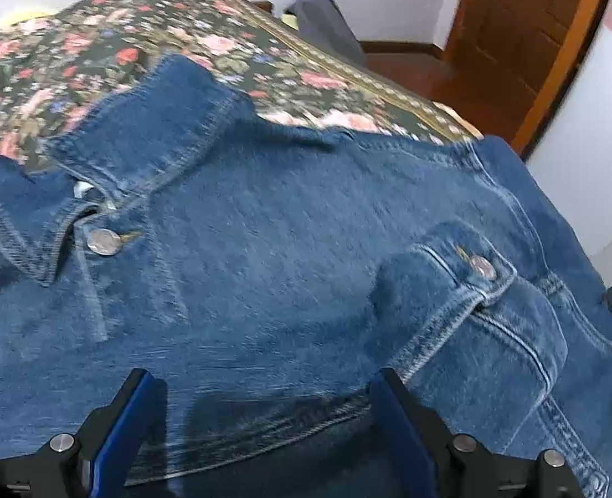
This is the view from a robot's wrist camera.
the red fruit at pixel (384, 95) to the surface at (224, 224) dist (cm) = no red fruit visible
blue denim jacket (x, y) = (262, 261)
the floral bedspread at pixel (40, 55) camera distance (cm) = 33
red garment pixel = red garment not visible
